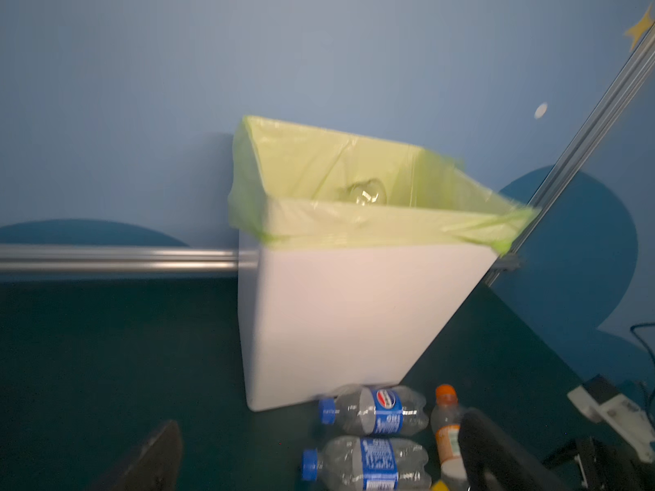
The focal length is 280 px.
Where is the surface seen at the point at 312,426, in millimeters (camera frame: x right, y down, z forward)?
(-23, 244, 379)

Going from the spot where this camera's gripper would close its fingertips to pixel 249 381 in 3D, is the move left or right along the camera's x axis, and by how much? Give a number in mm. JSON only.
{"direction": "left", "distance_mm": 95}

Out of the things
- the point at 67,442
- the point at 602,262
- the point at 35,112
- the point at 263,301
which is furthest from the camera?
the point at 602,262

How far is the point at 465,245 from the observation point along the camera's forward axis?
0.938ft

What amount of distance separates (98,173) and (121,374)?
272 millimetres

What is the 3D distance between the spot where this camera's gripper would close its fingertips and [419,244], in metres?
0.21

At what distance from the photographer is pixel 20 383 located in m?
0.32

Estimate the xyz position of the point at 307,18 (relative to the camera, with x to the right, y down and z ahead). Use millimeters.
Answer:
(-27, -272, 376)

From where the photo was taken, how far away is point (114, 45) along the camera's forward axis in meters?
0.33

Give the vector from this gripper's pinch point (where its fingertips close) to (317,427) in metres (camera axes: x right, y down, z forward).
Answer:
(-0.010, 0.188, 0.289)

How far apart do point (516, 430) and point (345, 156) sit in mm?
515

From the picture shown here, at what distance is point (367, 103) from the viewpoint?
464 millimetres

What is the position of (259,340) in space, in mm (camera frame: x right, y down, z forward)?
(-72, 95, 281)

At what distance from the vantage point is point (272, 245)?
0.22 metres

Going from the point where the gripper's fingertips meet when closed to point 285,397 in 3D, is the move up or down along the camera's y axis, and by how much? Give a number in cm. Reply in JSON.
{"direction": "down", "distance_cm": 13.8}

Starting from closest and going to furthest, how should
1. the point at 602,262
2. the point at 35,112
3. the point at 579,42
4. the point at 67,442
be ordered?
the point at 67,442 → the point at 35,112 → the point at 579,42 → the point at 602,262

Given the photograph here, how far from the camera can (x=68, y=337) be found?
1.239 ft

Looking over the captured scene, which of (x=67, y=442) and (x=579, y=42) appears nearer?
(x=67, y=442)

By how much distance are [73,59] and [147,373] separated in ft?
1.24

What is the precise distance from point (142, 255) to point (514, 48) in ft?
2.26

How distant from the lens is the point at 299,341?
0.979 ft

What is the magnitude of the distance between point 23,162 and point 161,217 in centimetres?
17.2

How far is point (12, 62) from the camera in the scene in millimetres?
305

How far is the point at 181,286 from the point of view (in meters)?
0.51

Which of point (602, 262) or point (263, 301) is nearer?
point (263, 301)

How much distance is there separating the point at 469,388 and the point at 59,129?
74.2 cm

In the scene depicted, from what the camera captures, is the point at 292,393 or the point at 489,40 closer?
the point at 292,393
